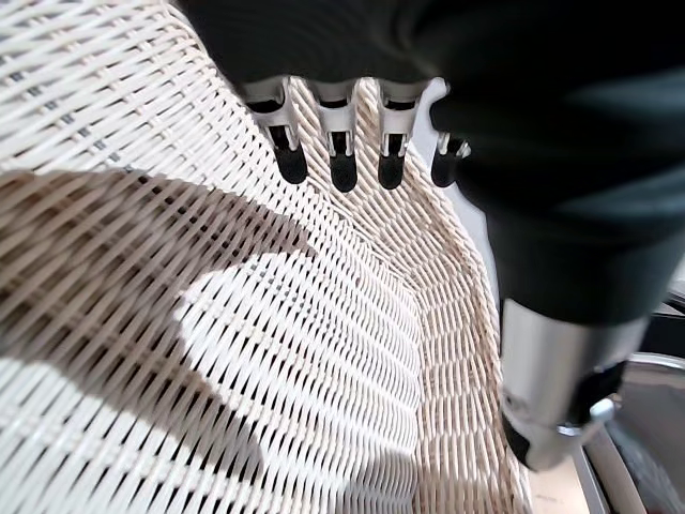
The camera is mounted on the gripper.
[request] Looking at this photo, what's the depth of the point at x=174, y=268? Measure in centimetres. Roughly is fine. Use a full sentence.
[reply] Looking through the camera, the point at x=174, y=268 is about 13 cm away.
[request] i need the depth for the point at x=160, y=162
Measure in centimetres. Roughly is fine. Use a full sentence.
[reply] The point at x=160, y=162 is at a depth of 14 cm.
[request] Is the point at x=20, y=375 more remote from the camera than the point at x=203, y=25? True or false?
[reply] true
